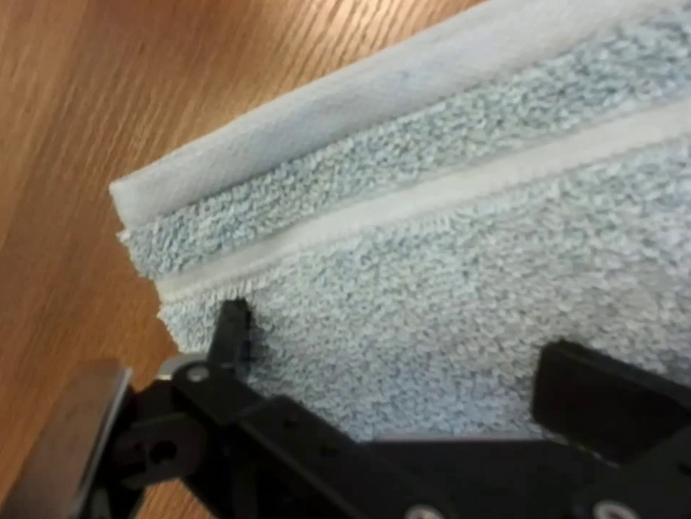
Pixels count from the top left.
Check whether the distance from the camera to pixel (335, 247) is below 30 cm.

Yes

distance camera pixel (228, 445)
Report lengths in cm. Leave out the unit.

9.3

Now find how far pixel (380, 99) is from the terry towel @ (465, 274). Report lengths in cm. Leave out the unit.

5.0

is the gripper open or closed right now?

The gripper is open, with a wide gap between its fingers.

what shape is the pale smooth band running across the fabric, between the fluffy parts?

It's a long, narrow strip.

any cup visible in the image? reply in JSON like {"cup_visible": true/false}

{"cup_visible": false}

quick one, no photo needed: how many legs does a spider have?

A spider has eight legs.

